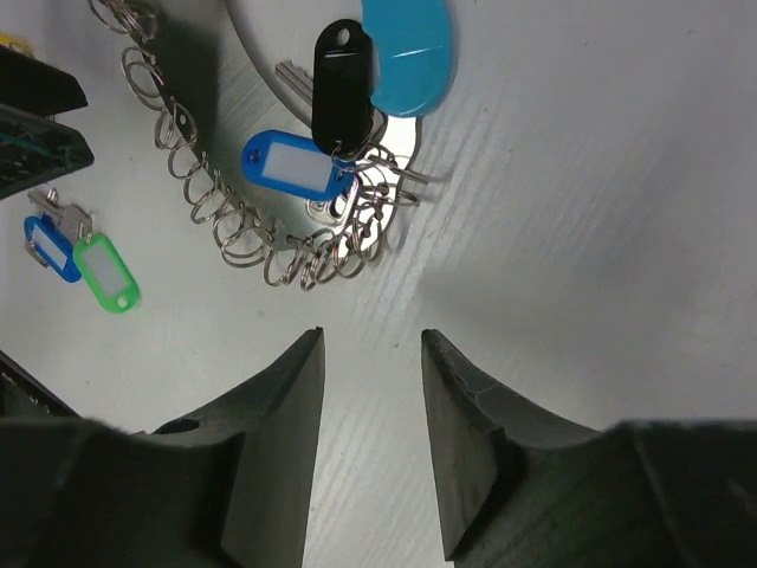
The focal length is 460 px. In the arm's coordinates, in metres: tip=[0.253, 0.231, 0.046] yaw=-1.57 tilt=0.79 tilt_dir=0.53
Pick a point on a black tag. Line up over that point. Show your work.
Black tag: pixel (343, 77)
Going straight down, the gripper lands at: (413, 310)
Gap right in the picture ≈ -0.025 m
Gap up in the picture ≈ 0.086 m
Picture right, in the arm's axes = (cos(yaw), sin(yaw)) = (cos(-1.57), sin(-1.57)) = (0.001, -1.000)
Picture up, in the arm's axes = (-sin(yaw), cos(yaw)) = (1.000, 0.001)
Move = gap right · picture right + gap up · picture up = -0.025 · (0.001, -1.000) + 0.086 · (1.000, 0.001) = (0.086, 0.025) m
New position = tip + move = (0.253, 0.231) + (0.086, 0.025) = (0.339, 0.256) m
Length of the move = √(0.086² + 0.025²) = 0.090 m
Lined up before the move (within 0.02 m)? 0.090 ≥ 0.02, so no
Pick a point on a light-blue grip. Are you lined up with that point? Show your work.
Light-blue grip: pixel (411, 32)
Going straight down, the gripper lands at: (413, 310)
Gap right in the picture ≈ 0.000 m
Gap up in the picture ≈ 0.098 m
Picture right, in the arm's axes = (cos(yaw), sin(yaw)) = (cos(-1.57), sin(-1.57)) = (0.001, -1.000)
Picture up, in the arm's axes = (-sin(yaw), cos(yaw)) = (1.000, 0.001)
Move = gap right · picture right + gap up · picture up = 0.000 · (0.001, -1.000) + 0.098 · (1.000, 0.001) = (0.098, 0.000) m
New position = tip + move = (0.253, 0.231) + (0.098, 0.000) = (0.351, 0.231) m
Length of the move = √(0.098² + 0.000²) = 0.098 m
Lined up (within 0.02 m)? 0.098 ≥ 0.02, so no
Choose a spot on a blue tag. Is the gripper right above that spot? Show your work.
Blue tag: pixel (285, 162)
Going straight down, the gripper lands at: (413, 310)
Gap right in the picture ≈ -0.050 m
Gap up in the picture ≈ 0.056 m
Picture right, in the arm's axes = (cos(yaw), sin(yaw)) = (cos(-1.57), sin(-1.57)) = (0.001, -1.000)
Picture up, in the arm's axes = (-sin(yaw), cos(yaw)) = (1.000, 0.001)
Move = gap right · picture right + gap up · picture up = -0.050 · (0.001, -1.000) + 0.056 · (1.000, 0.001) = (0.056, 0.050) m
New position = tip + move = (0.253, 0.231) + (0.056, 0.050) = (0.309, 0.281) m
Length of the move = √(0.056² + 0.050²) = 0.075 m
Lined up (within 0.02 m)? 0.075 ≥ 0.02, so no
